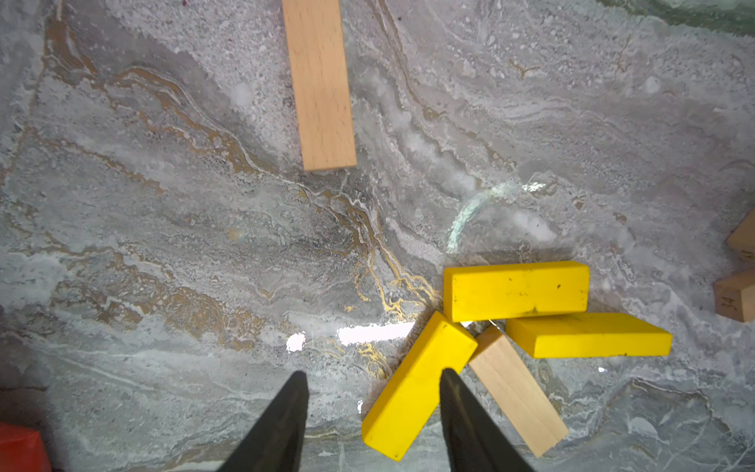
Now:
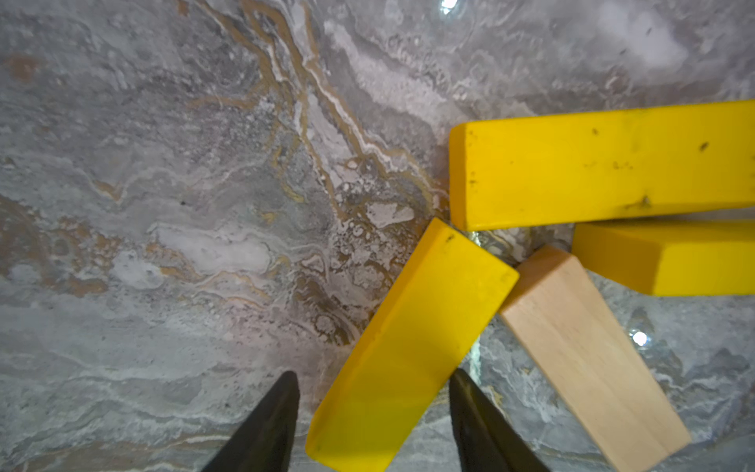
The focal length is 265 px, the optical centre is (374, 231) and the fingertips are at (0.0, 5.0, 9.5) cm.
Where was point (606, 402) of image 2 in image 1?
[523, 412]
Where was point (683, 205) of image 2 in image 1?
[552, 312]
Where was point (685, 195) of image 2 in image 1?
[553, 307]
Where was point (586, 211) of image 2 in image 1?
[508, 314]
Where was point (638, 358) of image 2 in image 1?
[539, 388]
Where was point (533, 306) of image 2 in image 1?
[484, 360]
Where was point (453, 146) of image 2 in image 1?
[445, 277]
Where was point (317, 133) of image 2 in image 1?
[378, 267]
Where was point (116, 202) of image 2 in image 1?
[268, 299]
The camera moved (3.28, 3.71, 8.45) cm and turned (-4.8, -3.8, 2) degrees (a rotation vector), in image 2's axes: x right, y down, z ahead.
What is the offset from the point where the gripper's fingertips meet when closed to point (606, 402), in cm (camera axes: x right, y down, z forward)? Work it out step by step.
Same point in image 1: (523, 412)
Lens distortion: small
Without the rotation = (523, 412) rotated by (4.8, 3.8, -2) degrees = (544, 382)
Disparity in x = 544 − 606 = -62 px
Pixels from centre = 544 − 374 = 170 px
Depth = (focal length × move right − pixels from centre × move ahead) / disparity = (265 × 3.28 − 170 × 8.45) / (-62) = (869.2 − 1436.5) / (-62) = -567.3 / (-62) = 9.1 cm
Right of the camera ≈ 8.0 cm
Down from the camera ≈ 5.5 cm
From the fingertips = (right, down, depth) − fingertips = (8.0, 5.5, 9.1) − (0.0, 5.0, 9.5) = (8.0, 0.5, -0.4) cm
Would the fingertips close on that exact spot? no
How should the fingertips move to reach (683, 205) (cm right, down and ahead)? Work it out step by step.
Same point in image 1: (552, 312)
Lens distortion: small
Without the rotation = (552, 312) rotated by (4.8, 3.8, -2) degrees = (577, 285)
Disparity in x = 577 − 683 = -106 px
Pixels from centre = 577 − 374 = 203 px
Depth = (focal length × move right − pixels from centre × move ahead) / disparity = (265 × 3.28 − 203 × 8.45) / (-106) = (869.2 − 1715.35) / (-106) = -846.15 / (-106) = 8.0 cm
Right of the camera = (x − centre x) × depth / focal length = (683 − 374) × 8.0 / 265 = 9.3 cm
Down from the camera = (y − centre y) × depth / focal length = (205 − 231) × 8.0 / 265 = -0.8 cm
From the fingertips = (right, down, depth) − fingertips = (9.3, -0.8, 8.0) − (0.0, 5.0, 9.5) = (9.3, -5.8, -1.5) cm
Would the fingertips close on that exact spot? no
